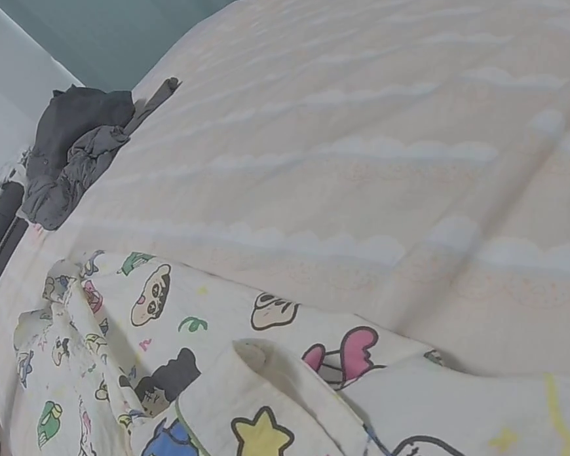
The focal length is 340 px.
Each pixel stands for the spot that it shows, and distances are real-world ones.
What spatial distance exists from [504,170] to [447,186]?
35mm

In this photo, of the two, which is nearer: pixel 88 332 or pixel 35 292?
pixel 88 332

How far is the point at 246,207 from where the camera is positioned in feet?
0.870

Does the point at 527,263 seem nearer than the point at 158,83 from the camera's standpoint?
Yes

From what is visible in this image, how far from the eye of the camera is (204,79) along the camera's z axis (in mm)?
642

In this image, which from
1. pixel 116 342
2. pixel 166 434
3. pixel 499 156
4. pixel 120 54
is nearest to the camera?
pixel 166 434

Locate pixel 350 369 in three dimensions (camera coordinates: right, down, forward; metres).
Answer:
(0.026, 0.055, 0.124)

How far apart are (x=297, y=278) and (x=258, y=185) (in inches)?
4.30

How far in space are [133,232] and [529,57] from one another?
1.297 feet

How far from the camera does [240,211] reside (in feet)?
0.875

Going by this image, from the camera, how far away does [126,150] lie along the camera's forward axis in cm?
66.1

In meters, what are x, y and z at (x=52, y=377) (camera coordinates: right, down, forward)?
(-0.219, 0.120, 0.262)

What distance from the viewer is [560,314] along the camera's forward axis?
3.93 inches

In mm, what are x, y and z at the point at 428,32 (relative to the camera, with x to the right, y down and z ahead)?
(129, -197, 303)

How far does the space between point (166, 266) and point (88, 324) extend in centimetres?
8.9

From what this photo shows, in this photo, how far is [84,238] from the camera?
49.2cm

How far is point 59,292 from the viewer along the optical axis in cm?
38.4

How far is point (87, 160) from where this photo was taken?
0.691 m

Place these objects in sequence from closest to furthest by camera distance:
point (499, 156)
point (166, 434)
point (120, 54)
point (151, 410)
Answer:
1. point (166, 434)
2. point (499, 156)
3. point (151, 410)
4. point (120, 54)

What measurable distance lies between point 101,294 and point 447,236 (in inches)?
11.88

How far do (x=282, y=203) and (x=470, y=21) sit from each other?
0.828 feet

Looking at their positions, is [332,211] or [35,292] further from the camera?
[35,292]

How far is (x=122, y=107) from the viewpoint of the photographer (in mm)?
790
